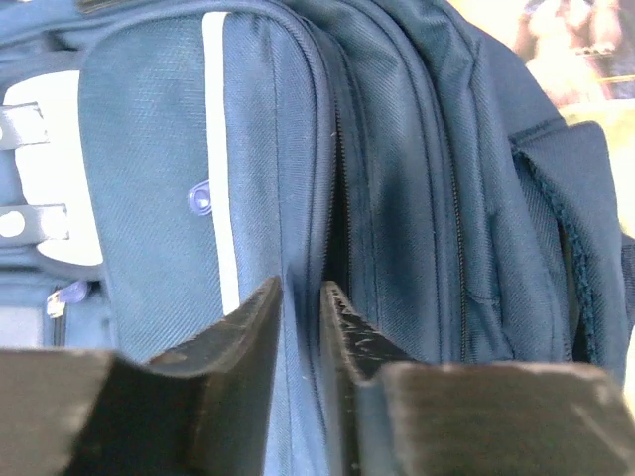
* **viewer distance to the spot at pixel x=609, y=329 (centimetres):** 13.5
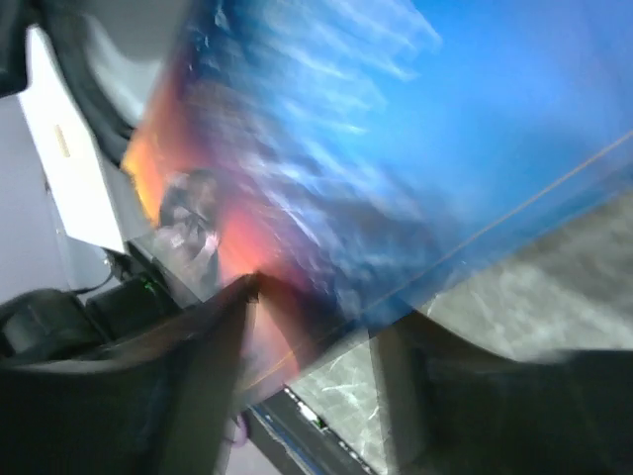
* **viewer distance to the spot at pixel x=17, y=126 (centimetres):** 49.6
